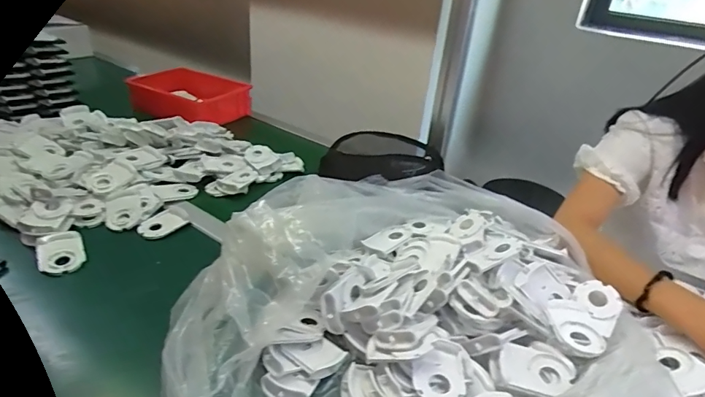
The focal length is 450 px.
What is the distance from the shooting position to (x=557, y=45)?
151.9 centimetres

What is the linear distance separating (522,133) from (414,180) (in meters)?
1.071

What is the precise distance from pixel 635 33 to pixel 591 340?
137.1 cm

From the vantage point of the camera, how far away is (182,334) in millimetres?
511

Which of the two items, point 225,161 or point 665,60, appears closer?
point 225,161

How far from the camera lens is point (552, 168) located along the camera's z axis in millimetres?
1837

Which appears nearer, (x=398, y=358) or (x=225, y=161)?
(x=398, y=358)

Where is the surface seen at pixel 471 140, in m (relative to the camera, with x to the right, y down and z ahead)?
(0.486, -0.236, 1.829)

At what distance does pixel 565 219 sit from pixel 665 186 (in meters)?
0.203

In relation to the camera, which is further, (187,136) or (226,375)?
(187,136)

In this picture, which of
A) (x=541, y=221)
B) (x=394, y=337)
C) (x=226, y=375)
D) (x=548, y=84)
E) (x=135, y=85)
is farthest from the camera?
(x=548, y=84)

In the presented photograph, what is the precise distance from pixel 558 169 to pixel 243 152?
1376 millimetres

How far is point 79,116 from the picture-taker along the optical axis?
946 millimetres

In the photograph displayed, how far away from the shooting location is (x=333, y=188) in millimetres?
802

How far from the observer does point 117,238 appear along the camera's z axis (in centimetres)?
70.9

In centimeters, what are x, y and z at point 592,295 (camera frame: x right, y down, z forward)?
(33.0, 13.4, 61.7)

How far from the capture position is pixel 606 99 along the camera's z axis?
1647 mm

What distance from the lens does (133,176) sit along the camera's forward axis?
81.2cm

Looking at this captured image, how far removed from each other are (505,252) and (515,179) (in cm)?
132.4

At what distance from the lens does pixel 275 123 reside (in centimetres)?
125.9

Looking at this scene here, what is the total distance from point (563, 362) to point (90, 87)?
1158mm

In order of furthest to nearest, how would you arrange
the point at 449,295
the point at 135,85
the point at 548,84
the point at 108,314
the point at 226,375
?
the point at 548,84
the point at 135,85
the point at 108,314
the point at 449,295
the point at 226,375

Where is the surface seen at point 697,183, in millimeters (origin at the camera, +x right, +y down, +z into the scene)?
(621, -27, 808)
